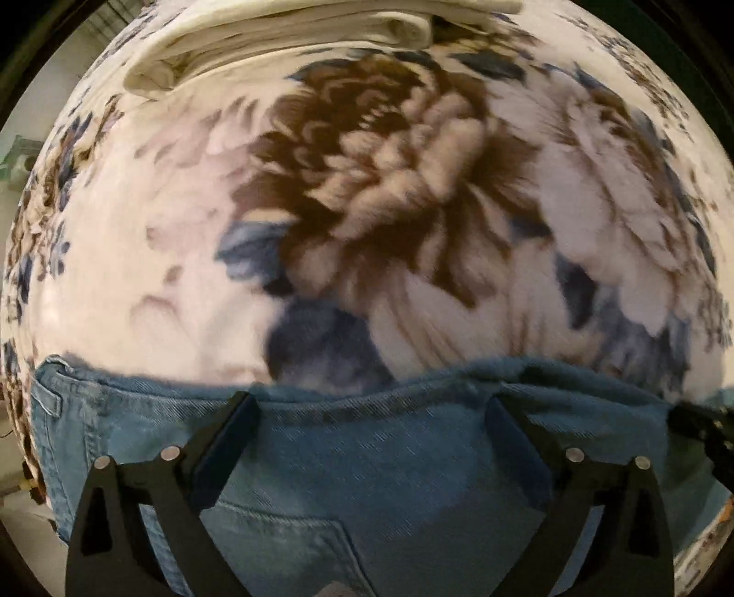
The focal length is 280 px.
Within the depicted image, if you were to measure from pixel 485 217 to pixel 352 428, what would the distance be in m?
0.094

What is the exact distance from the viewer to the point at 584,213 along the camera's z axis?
9.2 cm

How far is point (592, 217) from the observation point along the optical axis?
0.091 meters

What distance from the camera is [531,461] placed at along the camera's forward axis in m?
0.066

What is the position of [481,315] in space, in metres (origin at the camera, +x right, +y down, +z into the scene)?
(0.039, 0.002, 0.094)

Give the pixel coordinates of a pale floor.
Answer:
(18, 510)

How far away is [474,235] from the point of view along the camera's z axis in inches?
3.89

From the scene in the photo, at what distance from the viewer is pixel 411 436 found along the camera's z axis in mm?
95

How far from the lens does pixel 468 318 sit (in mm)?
94

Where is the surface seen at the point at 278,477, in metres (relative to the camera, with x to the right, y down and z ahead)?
(-0.036, 0.066, 0.093)

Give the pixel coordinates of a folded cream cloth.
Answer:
(298, 41)

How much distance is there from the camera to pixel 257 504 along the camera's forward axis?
0.299 ft

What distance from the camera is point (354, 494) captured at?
0.091 m

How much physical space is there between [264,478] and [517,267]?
0.421ft

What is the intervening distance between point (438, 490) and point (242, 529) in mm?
88

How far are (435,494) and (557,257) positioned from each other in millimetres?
104

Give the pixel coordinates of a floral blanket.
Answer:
(376,183)
